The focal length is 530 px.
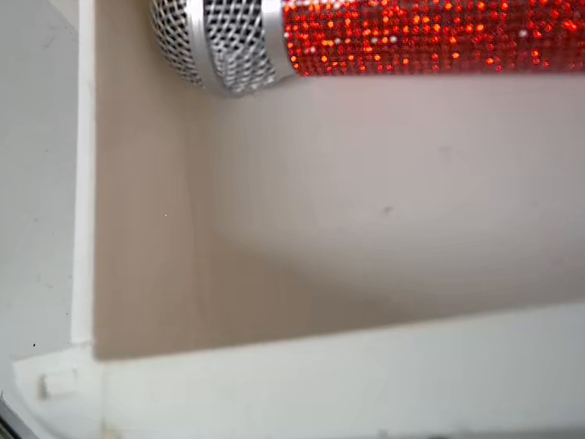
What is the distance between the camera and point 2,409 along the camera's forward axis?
1.182 ft

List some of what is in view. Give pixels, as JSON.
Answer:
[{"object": "pulled-out drawer", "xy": [444, 376]}]

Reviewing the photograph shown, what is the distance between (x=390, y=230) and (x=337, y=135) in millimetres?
30

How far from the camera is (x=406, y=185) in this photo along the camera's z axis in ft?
0.54

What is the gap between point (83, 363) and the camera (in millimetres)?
101

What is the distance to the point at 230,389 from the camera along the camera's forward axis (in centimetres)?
9.4

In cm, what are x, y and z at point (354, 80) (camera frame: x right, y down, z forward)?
(1.7, -4.0, 17.3)

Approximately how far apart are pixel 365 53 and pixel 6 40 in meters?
0.54

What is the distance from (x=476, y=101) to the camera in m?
0.17

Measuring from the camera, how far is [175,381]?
9.7 centimetres

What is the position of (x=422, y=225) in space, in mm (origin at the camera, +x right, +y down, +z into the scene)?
(32, 1, 160)

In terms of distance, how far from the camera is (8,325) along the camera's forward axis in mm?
385

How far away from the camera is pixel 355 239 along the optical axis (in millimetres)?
162

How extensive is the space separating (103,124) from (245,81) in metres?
0.05

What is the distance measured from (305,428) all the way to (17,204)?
418 millimetres
